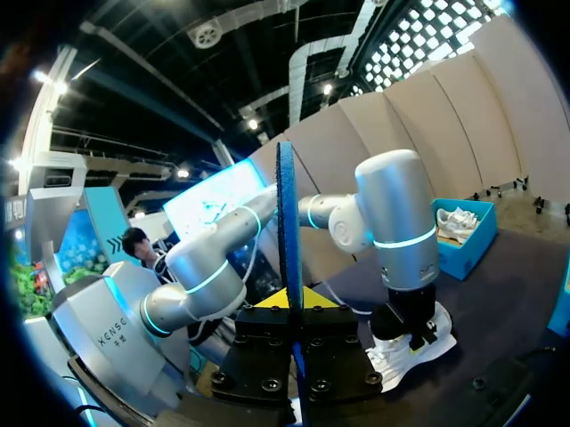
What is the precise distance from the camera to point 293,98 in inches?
194.38

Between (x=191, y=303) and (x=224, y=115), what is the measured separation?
596.3 cm

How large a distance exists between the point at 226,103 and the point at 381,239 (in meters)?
5.825

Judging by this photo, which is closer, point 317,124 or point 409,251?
point 409,251

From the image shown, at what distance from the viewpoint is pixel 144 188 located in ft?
14.675

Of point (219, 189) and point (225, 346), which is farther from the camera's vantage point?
point (219, 189)

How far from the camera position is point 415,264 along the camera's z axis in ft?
0.661

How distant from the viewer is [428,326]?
0.206m

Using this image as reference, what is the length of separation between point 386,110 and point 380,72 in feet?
12.808

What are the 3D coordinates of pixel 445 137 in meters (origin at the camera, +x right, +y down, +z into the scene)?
(1.801, -0.993, 1.585)

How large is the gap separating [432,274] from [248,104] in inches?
241.24

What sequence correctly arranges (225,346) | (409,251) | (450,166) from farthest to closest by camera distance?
(450,166) → (225,346) → (409,251)

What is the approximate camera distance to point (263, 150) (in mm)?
1962

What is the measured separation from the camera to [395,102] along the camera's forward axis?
69.19 inches

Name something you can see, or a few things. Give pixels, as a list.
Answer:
- shoe [392,359]
- insole [287,231]

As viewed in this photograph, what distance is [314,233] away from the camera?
6.795ft

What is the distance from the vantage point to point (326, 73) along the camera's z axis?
4658 mm

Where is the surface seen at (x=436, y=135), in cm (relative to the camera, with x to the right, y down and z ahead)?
(169.2, -101.4, 164.5)
